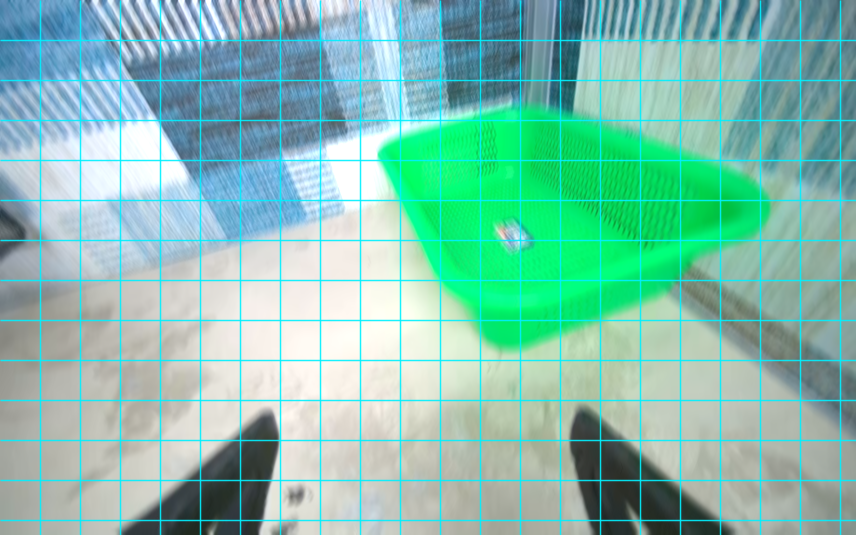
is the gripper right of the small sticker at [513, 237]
no
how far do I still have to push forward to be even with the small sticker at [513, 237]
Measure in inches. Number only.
11.7
